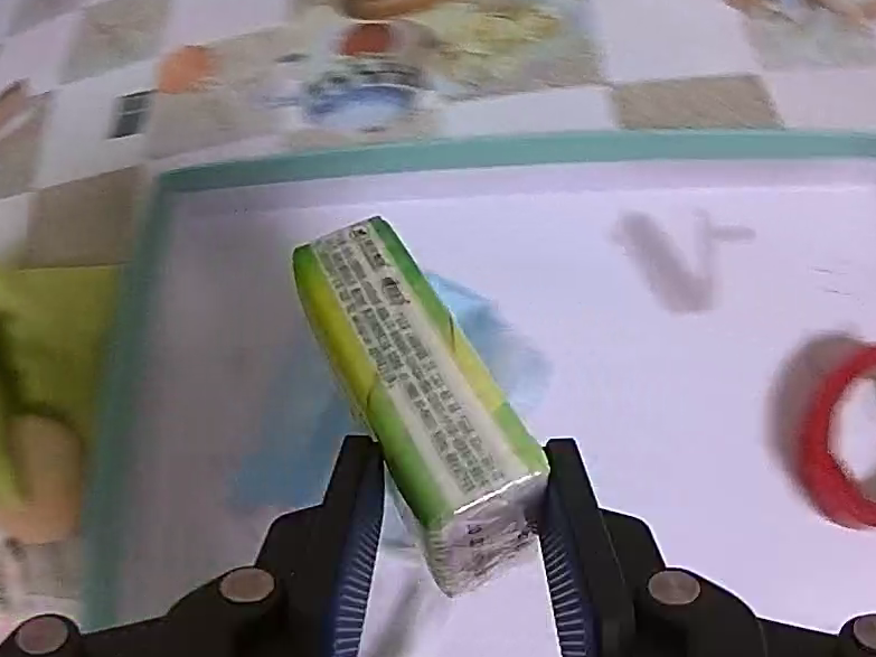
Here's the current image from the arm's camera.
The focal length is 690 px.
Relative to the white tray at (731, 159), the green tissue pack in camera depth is closer.
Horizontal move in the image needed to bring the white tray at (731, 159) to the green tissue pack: left.
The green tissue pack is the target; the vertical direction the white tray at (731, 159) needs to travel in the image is down.
